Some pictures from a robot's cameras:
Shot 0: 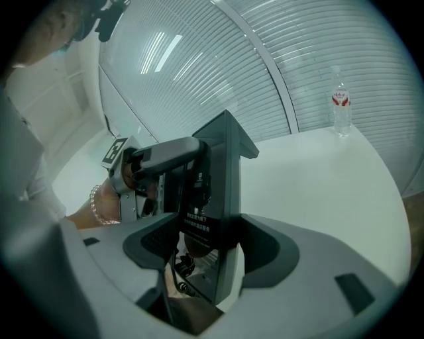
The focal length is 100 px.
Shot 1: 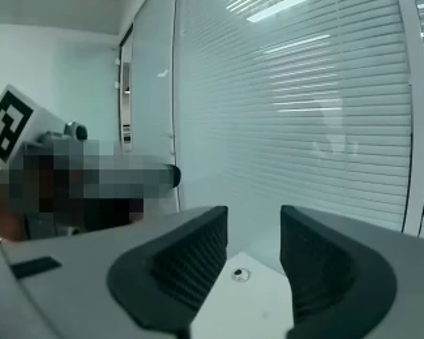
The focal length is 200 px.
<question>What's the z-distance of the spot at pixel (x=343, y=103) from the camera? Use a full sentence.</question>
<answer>The distance between the camera and the spot at pixel (x=343, y=103) comes out to 0.378 m.</answer>
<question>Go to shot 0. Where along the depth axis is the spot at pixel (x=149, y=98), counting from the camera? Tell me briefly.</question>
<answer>The spot at pixel (x=149, y=98) sits 0.605 m from the camera.</answer>
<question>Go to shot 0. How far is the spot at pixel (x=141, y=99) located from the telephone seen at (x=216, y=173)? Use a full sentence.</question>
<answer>The telephone seen at (x=216, y=173) lies at a distance from the spot at pixel (x=141, y=99) of about 0.993 m.</answer>
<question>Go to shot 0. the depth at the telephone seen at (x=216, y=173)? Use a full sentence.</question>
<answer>From where the picture was taken, the telephone seen at (x=216, y=173) is about 0.107 m away.</answer>
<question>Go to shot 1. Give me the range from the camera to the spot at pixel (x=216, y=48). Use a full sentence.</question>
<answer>The spot at pixel (x=216, y=48) has a depth from the camera of 0.709 m.</answer>
